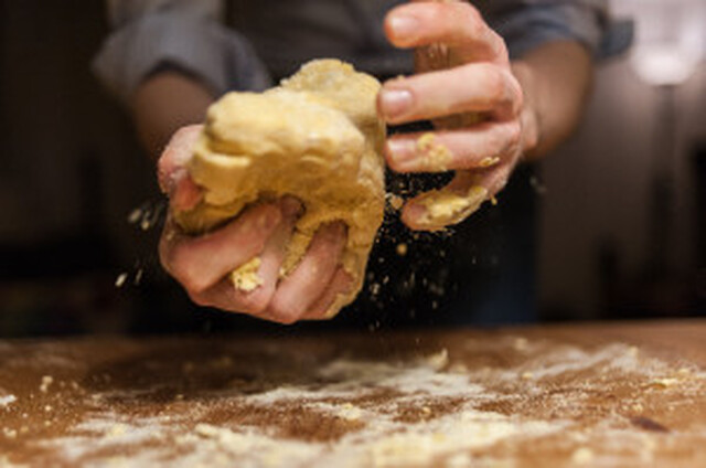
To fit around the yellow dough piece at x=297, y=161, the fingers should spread 0.11 metres.
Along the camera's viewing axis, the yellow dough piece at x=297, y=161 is 0.58 metres out.
